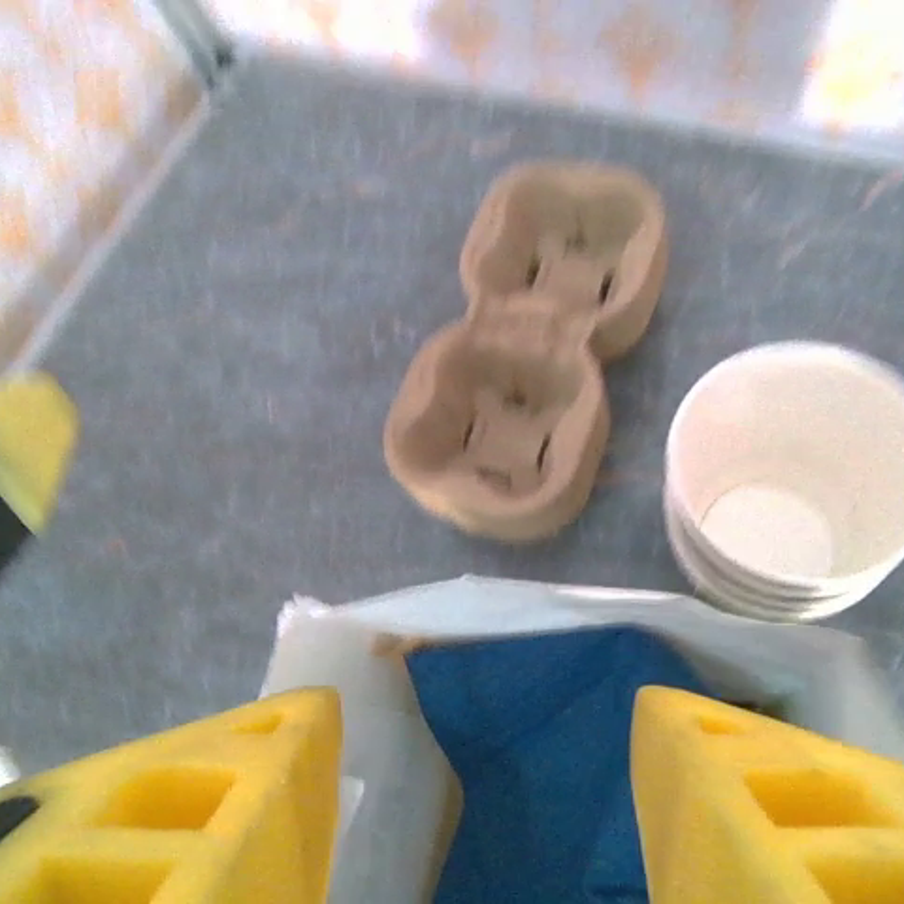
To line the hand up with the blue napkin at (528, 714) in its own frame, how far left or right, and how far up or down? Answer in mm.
11 mm to the right; 87 mm down
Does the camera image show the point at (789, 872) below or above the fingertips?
below
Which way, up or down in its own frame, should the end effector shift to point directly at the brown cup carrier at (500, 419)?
down
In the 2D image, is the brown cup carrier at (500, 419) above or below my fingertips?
above
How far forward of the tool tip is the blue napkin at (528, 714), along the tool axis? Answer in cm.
8.6 cm
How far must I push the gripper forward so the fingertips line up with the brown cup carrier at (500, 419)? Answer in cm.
31.6 cm
